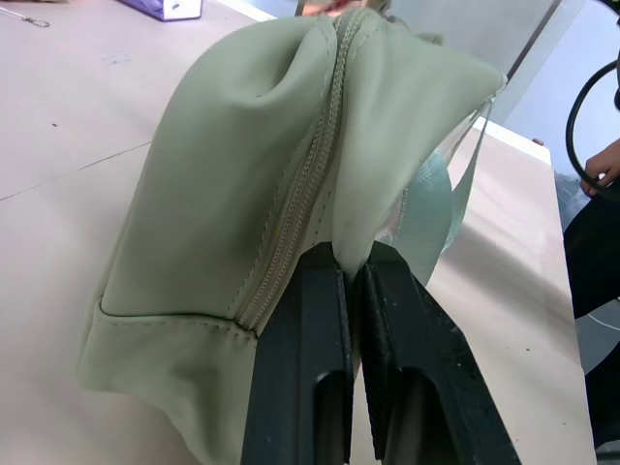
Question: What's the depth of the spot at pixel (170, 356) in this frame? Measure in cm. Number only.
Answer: 11.6

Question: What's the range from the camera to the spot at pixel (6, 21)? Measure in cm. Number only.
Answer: 39.9

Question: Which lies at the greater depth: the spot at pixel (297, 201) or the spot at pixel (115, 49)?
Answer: spot at pixel (115, 49)

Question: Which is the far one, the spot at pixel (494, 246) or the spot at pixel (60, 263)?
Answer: spot at pixel (494, 246)

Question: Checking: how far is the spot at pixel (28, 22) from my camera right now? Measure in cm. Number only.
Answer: 41.4

